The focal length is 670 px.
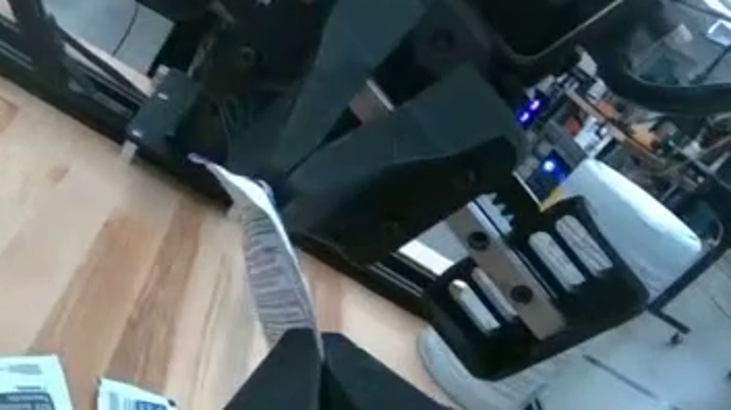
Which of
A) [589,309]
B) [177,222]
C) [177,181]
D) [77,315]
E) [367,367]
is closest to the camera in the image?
[367,367]

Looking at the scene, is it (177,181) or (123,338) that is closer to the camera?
(123,338)

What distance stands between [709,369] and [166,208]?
5.113 meters

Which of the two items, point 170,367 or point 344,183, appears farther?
point 170,367

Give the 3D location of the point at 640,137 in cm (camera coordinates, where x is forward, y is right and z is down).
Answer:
(498.6, 184.0, -44.8)

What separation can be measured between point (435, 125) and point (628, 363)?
4161 mm

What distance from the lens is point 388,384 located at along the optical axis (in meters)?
0.085

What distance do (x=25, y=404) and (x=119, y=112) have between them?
0.321 metres

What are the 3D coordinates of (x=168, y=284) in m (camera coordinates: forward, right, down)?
(0.459, -0.139, 0.056)

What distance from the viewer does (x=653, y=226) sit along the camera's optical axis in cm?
52.5

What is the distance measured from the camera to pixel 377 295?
2.133 ft

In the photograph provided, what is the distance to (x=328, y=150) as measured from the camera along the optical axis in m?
0.163

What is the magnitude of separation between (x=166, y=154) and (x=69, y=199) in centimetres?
12.2

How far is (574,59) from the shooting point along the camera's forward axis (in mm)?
198

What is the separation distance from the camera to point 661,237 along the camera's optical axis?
20.71 inches

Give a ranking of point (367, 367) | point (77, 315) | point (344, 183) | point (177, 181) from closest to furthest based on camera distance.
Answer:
point (367, 367) → point (344, 183) → point (77, 315) → point (177, 181)

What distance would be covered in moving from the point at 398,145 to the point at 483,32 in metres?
0.049

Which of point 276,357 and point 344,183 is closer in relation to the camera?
point 276,357

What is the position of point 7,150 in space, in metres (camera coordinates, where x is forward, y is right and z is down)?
(0.462, -0.263, -0.041)

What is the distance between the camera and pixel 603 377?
3576 millimetres

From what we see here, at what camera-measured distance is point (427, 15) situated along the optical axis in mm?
195

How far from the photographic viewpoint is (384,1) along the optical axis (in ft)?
0.564
